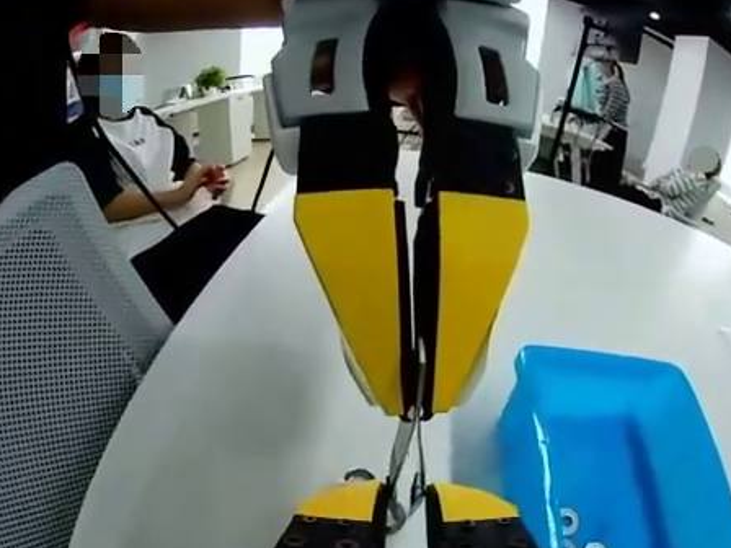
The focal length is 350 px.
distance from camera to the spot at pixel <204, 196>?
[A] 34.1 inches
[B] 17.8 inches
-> A
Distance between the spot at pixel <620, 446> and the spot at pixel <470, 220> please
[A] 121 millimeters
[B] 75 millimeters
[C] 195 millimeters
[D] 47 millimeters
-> C
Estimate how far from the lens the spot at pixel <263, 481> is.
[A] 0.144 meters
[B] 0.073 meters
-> A
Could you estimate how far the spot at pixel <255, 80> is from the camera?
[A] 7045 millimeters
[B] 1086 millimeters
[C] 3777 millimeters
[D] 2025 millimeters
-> C
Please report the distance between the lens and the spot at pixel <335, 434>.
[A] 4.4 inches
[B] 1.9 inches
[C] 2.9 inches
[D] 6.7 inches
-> D
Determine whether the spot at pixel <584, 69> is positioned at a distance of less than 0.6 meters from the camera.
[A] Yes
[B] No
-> B
